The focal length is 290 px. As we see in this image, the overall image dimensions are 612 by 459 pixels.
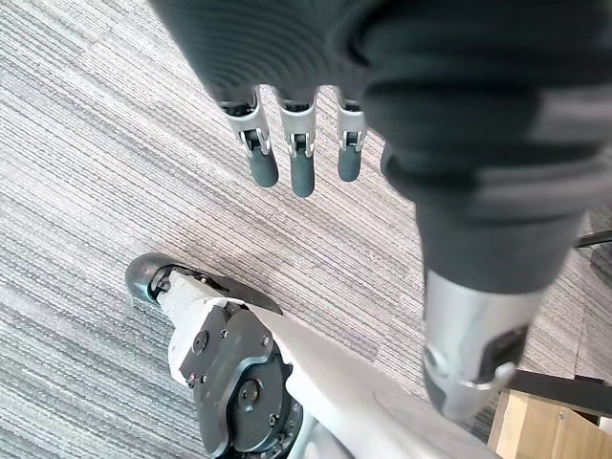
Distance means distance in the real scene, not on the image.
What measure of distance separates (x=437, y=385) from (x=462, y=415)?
0.011 metres

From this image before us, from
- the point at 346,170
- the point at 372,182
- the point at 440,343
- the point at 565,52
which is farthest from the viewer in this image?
the point at 372,182

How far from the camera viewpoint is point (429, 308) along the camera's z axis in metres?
0.062

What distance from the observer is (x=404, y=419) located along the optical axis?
80mm

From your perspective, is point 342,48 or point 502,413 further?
point 502,413

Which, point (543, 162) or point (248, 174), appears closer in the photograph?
point (543, 162)

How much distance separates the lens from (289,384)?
0.325ft

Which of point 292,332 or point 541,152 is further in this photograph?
point 292,332

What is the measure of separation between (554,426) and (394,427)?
14.84 inches

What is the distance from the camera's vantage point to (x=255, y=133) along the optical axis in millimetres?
125

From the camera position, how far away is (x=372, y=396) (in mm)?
87

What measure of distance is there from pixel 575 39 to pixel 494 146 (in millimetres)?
14

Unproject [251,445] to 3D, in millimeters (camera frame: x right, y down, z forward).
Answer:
(-23, 77, 107)

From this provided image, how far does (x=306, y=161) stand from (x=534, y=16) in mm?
131

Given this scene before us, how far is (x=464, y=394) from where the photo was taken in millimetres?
64

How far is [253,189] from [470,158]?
380 mm

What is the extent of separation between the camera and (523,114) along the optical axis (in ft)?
0.126

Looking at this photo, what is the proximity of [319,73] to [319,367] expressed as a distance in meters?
0.087

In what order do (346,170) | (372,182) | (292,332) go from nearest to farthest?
1. (292,332)
2. (346,170)
3. (372,182)

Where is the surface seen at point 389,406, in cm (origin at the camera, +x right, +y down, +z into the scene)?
(2.2, 4.9, 8.3)

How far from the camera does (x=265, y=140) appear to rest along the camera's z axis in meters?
0.136

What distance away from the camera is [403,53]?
43 mm

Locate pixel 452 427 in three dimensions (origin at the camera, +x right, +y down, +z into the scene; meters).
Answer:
(0.043, 0.059, 0.089)
